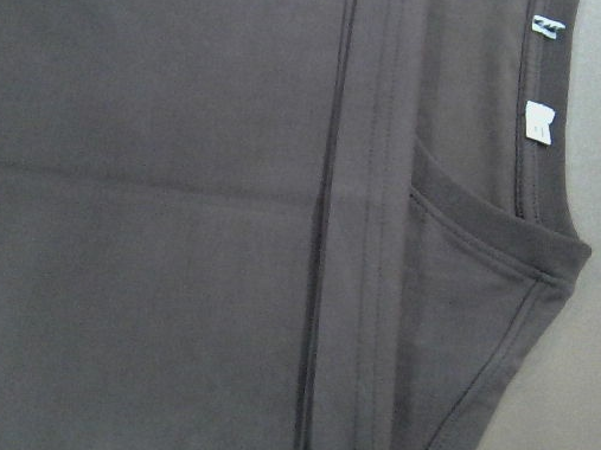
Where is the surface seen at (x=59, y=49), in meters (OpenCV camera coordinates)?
(-0.098, -0.072, 0.222)

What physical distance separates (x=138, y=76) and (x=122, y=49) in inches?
0.57

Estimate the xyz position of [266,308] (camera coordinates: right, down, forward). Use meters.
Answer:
(-0.013, 0.031, 0.202)

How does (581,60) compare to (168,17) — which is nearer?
(168,17)

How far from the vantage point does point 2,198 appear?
201 mm

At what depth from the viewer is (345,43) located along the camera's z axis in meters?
0.24

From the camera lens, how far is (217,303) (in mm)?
200

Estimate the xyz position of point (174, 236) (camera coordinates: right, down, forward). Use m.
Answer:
(-0.047, 0.004, 0.205)

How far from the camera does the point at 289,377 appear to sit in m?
0.20

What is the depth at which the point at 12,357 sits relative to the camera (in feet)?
0.61

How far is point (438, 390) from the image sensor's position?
0.20 metres

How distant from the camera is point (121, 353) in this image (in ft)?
0.62

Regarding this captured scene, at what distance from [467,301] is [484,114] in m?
0.09

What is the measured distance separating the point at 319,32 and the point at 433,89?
5.7 centimetres

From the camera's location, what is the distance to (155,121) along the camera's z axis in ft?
0.72

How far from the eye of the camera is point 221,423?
0.616ft

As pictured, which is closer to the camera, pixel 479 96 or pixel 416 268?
pixel 416 268

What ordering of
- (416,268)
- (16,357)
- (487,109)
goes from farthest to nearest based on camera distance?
(487,109) > (416,268) > (16,357)

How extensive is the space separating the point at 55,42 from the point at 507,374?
0.728ft

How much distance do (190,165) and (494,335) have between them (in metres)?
0.14

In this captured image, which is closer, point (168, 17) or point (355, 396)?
point (355, 396)

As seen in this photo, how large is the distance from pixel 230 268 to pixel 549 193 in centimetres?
13.9

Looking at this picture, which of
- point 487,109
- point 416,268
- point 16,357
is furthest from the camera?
point 487,109
